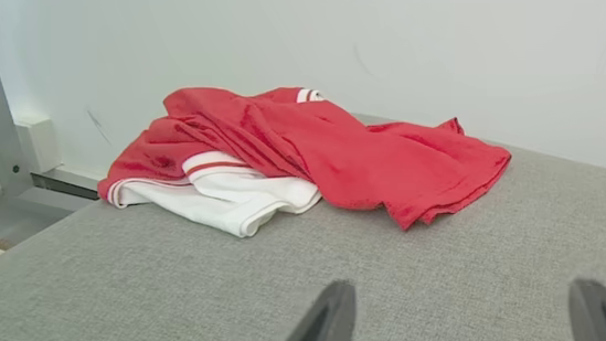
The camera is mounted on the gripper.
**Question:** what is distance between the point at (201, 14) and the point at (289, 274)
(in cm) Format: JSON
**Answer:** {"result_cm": 62.0}

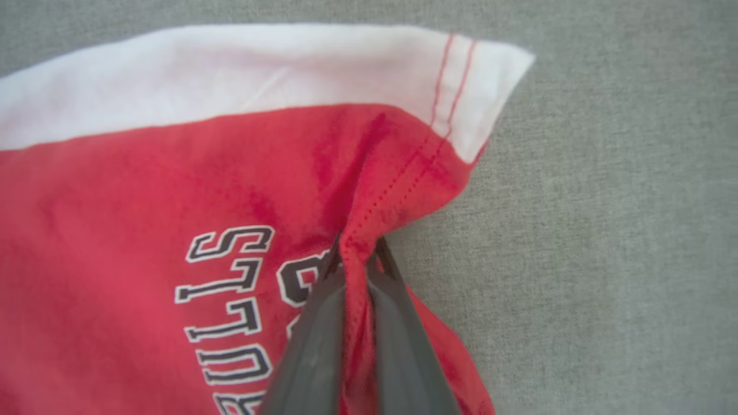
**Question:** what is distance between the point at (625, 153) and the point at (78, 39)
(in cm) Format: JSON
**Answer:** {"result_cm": 21.3}

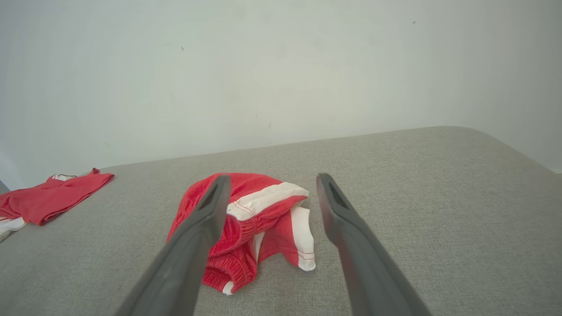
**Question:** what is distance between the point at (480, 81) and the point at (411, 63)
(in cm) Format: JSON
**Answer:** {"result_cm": 18.6}

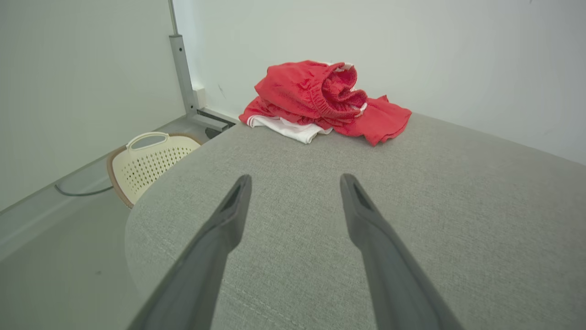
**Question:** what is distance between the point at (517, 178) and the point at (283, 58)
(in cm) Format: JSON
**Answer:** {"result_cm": 68.2}

